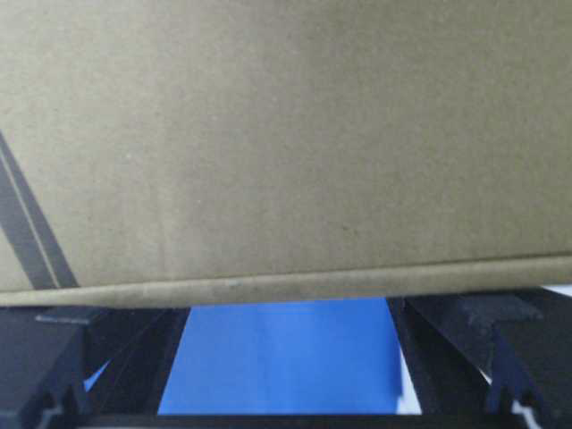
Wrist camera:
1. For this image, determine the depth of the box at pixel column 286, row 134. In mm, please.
Roughly 91 millimetres.
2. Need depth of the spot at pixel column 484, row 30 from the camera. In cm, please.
Its depth is about 8 centimetres.
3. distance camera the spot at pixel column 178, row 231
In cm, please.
I'd say 10 centimetres.
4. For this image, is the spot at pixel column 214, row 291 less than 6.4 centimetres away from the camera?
nope
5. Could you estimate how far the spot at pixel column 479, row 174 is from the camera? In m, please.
Roughly 0.09 metres from the viewpoint.
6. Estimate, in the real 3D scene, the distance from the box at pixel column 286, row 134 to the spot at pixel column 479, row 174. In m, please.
Roughly 0.03 metres.
